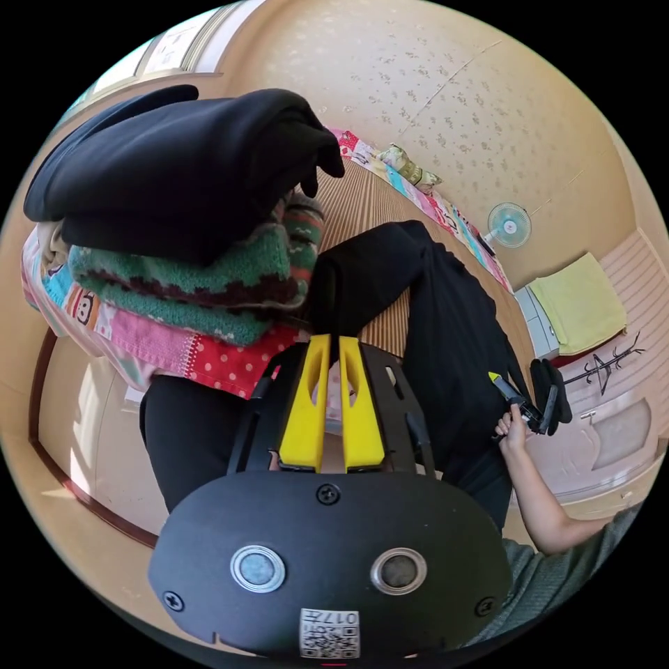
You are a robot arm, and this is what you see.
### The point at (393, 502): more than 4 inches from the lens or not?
no

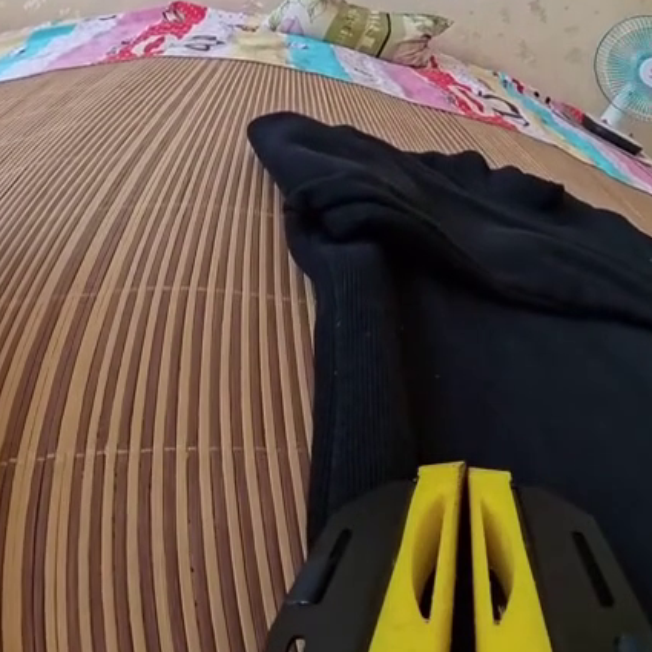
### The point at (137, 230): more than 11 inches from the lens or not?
yes

